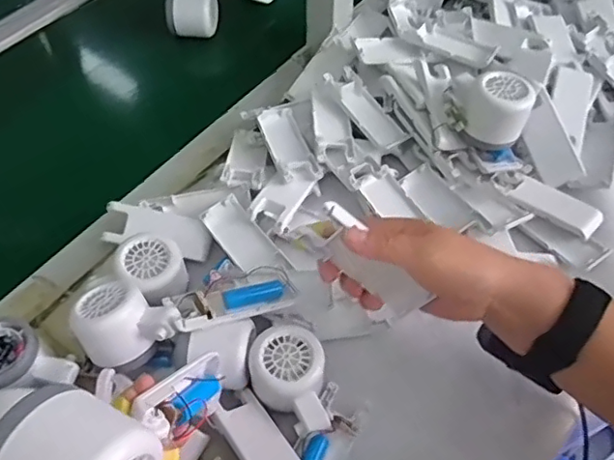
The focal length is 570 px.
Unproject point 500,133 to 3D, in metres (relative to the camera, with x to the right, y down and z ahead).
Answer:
(0.179, -0.089, 0.546)

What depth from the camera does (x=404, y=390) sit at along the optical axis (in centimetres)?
46.6

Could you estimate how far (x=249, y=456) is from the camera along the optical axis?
1.335 feet

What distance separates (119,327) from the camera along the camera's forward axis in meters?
0.431

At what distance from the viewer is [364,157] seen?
22.40 inches

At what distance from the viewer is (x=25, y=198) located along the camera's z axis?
2.064ft

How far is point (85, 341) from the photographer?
42.6cm

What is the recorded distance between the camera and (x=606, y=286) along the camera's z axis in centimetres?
51.7

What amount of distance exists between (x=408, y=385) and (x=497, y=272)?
0.461 feet

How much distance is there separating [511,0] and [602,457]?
19.86 inches

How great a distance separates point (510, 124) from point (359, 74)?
0.570 ft

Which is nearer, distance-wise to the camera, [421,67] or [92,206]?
[421,67]

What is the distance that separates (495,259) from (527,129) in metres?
0.254

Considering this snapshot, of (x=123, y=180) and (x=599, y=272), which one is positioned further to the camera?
(x=123, y=180)

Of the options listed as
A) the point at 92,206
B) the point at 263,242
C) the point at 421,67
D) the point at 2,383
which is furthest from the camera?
the point at 92,206

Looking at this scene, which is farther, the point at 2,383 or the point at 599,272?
the point at 599,272

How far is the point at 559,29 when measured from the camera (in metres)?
0.640

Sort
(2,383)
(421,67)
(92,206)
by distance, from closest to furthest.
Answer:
(2,383) < (421,67) < (92,206)

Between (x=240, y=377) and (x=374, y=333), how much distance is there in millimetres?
123

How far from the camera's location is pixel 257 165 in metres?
0.566

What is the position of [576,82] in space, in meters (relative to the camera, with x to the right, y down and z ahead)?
(0.274, -0.149, 0.603)

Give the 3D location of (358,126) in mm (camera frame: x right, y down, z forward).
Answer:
(51, -105, 591)
